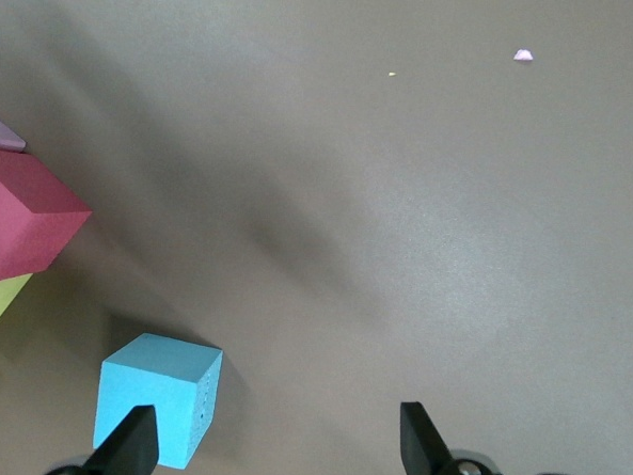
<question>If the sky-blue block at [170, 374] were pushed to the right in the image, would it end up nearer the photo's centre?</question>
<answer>yes</answer>
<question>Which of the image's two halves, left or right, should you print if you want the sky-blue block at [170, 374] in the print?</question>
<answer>left</answer>
